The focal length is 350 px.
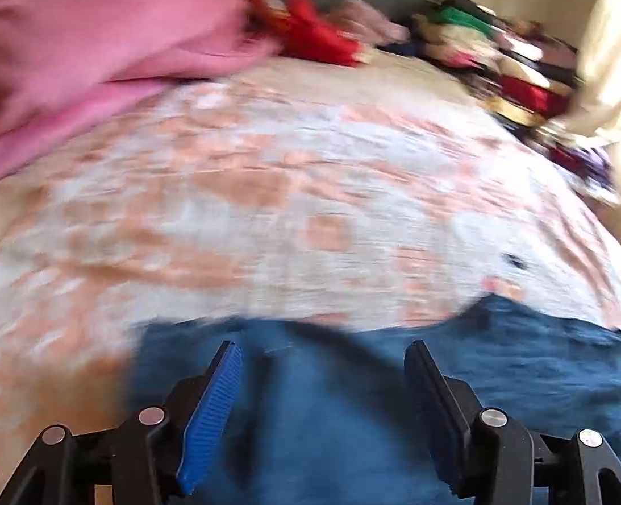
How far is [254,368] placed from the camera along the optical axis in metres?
0.180

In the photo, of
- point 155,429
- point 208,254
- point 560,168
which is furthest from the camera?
point 560,168

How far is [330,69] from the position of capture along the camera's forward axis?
36.67 inches

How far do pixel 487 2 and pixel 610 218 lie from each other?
163.9 cm

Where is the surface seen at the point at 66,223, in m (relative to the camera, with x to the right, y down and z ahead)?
(-0.238, -0.031, 0.282)

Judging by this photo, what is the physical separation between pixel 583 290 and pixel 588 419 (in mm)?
207

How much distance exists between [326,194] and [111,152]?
0.928 ft

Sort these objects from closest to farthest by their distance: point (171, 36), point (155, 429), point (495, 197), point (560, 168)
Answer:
point (155, 429)
point (171, 36)
point (495, 197)
point (560, 168)

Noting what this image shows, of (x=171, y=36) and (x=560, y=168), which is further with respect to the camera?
(x=560, y=168)

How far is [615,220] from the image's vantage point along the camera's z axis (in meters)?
1.288

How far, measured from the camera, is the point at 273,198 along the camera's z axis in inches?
14.20

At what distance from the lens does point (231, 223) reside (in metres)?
0.325

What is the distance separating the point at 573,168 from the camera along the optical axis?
4.176ft

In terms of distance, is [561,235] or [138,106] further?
[138,106]

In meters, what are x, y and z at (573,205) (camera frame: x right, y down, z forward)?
(0.545, -0.104, 0.576)

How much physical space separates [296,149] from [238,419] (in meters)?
0.365

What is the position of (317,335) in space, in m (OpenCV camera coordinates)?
(0.005, 0.053, 0.220)

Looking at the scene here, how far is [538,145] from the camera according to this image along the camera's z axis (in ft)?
4.602

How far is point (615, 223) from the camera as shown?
128.9 cm

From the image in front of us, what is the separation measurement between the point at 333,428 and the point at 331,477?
0.031 m

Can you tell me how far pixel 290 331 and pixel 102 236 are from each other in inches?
7.97

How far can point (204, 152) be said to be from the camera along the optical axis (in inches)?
15.65

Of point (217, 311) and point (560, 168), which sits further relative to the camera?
point (560, 168)
